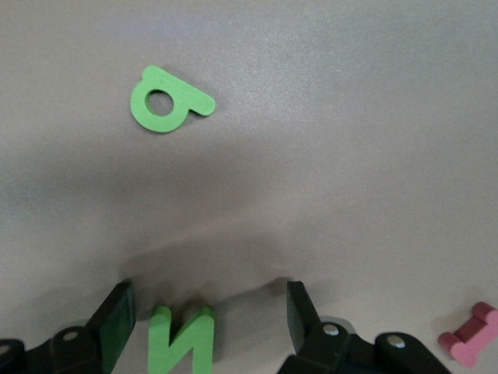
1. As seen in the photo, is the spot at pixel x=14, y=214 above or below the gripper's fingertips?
In the photo, the spot at pixel x=14, y=214 is above the gripper's fingertips.
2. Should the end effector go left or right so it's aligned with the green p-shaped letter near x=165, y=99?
For the green p-shaped letter near x=165, y=99, it's left.
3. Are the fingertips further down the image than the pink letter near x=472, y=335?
No.
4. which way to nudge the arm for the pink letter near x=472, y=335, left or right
The answer is right.
